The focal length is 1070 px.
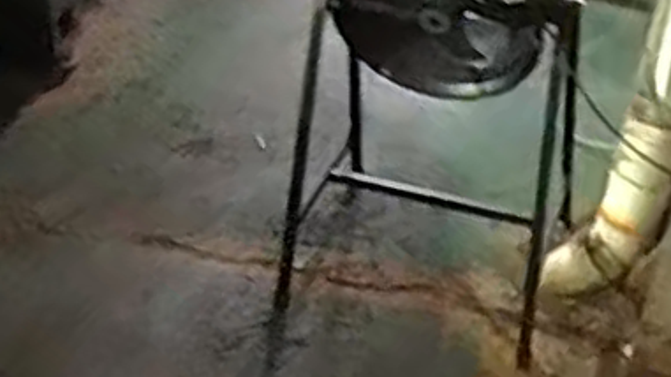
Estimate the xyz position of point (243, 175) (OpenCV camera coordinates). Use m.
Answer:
(-0.213, -0.031, 2.496)

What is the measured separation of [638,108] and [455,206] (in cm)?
53.5

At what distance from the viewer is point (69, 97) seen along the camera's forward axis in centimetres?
260.5

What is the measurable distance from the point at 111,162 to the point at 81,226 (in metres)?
0.187

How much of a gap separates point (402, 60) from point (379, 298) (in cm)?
55.0

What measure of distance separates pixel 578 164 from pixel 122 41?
125.8 cm

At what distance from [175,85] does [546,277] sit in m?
1.132

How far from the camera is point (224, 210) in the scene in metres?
2.370

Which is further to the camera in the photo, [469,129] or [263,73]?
[263,73]

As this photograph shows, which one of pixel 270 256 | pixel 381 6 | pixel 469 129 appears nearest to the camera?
pixel 381 6

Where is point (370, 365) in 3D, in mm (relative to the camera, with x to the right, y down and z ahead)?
(68, 339, 2055)

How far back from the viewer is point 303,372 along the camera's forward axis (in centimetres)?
203.0

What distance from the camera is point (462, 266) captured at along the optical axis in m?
2.196

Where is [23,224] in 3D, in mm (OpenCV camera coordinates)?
(-643, 74, 2223)

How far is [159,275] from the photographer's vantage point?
218.1cm

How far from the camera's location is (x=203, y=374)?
6.567 feet

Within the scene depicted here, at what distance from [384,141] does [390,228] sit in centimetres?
26.7

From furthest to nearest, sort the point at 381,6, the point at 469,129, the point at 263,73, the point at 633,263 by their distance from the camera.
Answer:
1. the point at 263,73
2. the point at 469,129
3. the point at 633,263
4. the point at 381,6

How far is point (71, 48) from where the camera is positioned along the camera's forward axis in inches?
110.79

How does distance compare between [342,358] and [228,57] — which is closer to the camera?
[342,358]

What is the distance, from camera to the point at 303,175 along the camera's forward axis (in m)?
2.057

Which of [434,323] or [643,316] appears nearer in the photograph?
[643,316]

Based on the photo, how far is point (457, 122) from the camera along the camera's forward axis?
2474 millimetres
